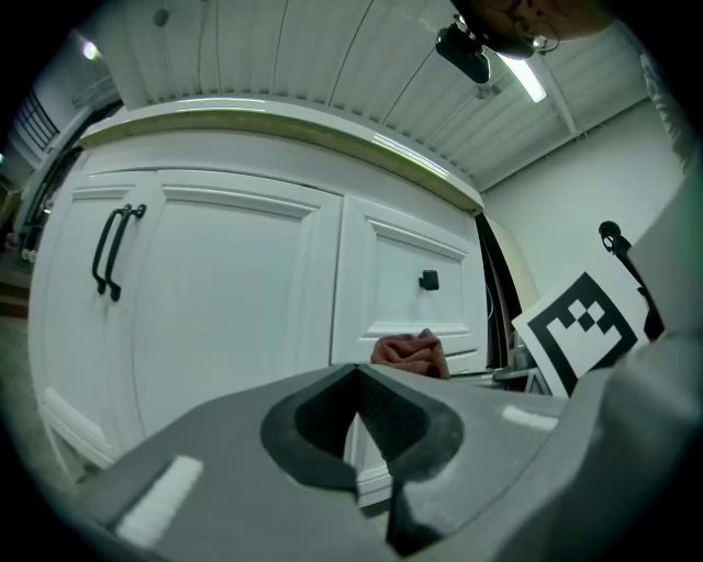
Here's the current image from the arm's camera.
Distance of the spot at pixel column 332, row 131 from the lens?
20.4 cm.
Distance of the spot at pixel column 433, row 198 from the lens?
30.5 cm.
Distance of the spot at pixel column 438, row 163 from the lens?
197.8 cm.
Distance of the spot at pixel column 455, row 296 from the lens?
27.0 cm.
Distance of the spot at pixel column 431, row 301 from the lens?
24.8 cm.
